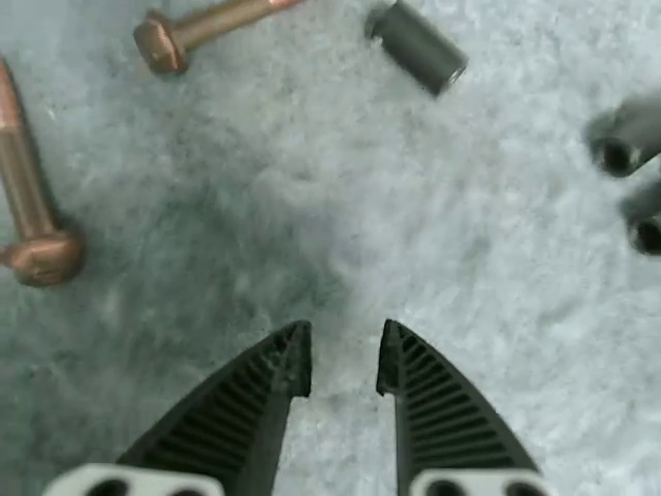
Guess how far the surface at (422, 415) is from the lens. 92 mm
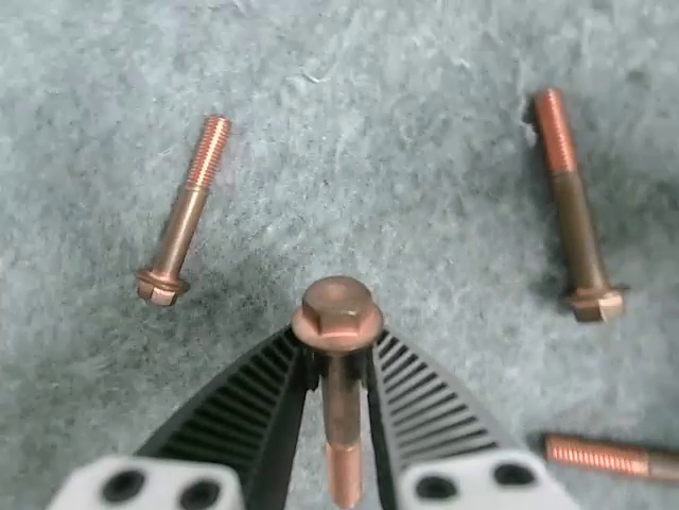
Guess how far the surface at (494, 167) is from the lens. 164 mm
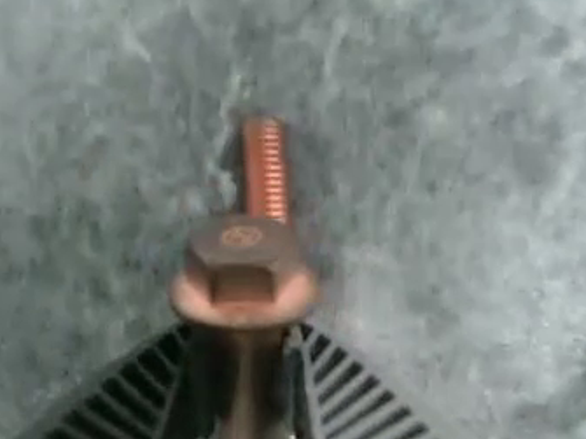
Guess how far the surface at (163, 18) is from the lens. 161 mm
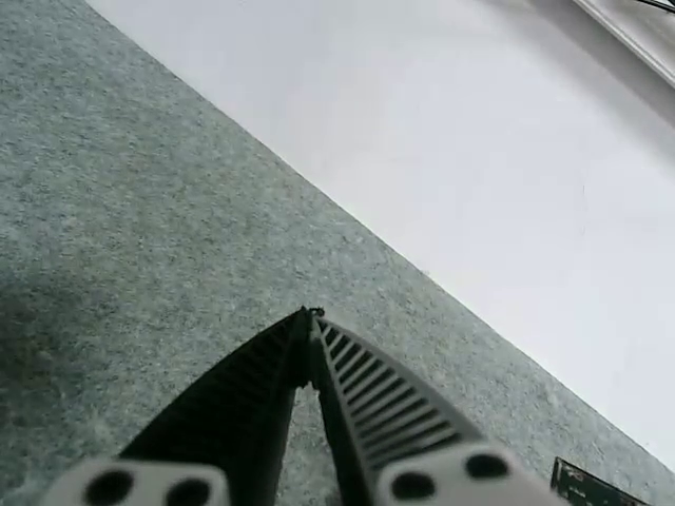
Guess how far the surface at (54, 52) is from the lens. 349 mm
